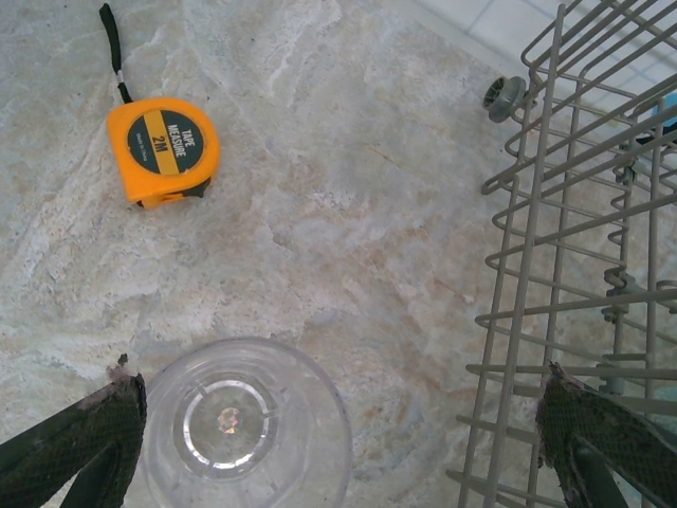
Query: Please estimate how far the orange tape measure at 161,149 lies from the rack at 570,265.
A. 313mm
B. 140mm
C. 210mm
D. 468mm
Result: A
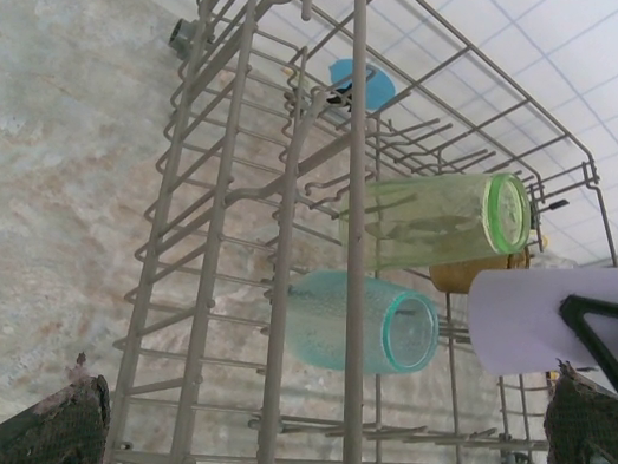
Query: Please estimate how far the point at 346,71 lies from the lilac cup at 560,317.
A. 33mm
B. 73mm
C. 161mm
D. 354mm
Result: D
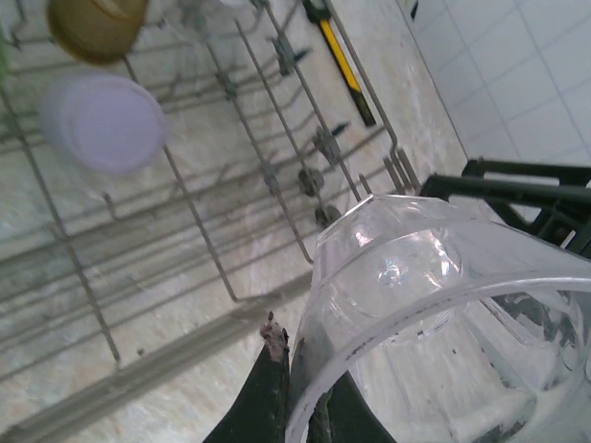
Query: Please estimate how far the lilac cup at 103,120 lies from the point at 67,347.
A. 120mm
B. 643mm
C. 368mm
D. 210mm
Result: D
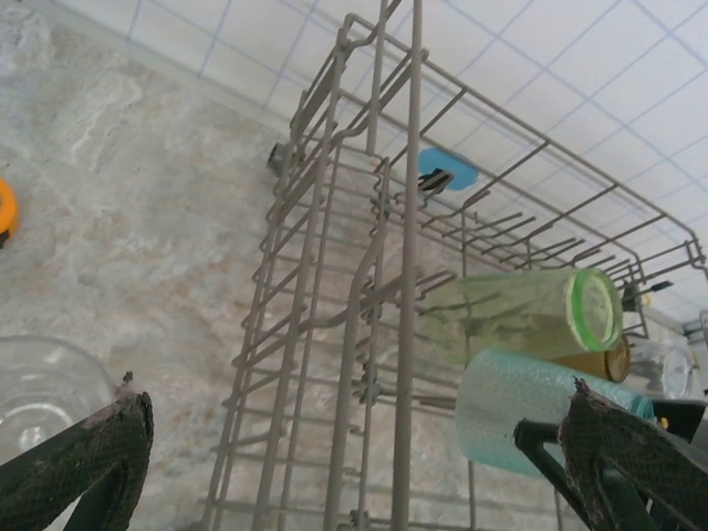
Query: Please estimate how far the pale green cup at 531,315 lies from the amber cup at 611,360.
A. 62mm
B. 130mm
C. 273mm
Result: B
